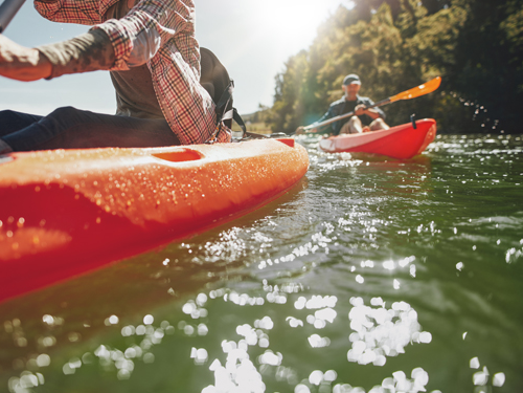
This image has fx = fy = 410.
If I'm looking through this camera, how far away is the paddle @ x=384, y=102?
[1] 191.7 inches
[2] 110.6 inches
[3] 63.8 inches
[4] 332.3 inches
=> 1
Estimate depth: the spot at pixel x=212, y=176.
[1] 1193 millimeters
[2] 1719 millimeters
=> 2
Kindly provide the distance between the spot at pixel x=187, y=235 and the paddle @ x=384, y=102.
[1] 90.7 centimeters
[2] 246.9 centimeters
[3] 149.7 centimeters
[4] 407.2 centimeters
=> 4
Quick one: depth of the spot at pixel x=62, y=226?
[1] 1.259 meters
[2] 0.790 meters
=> 1
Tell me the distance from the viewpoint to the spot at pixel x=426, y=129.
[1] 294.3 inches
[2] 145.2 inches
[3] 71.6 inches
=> 2
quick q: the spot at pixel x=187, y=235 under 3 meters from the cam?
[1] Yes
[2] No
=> 1
